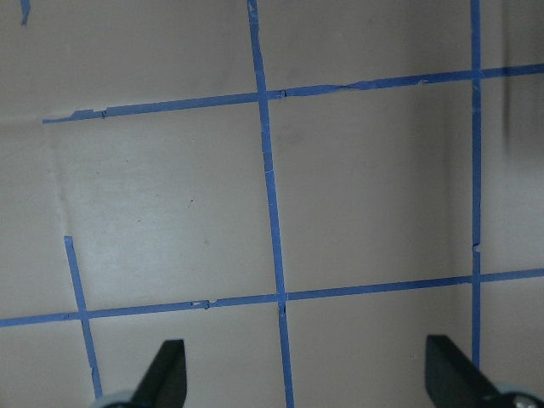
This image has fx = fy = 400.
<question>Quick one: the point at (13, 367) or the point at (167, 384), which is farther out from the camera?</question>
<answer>the point at (13, 367)</answer>
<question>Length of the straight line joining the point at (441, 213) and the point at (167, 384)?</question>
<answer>41.7 cm</answer>
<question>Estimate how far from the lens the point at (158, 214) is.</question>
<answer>46.7 cm</answer>
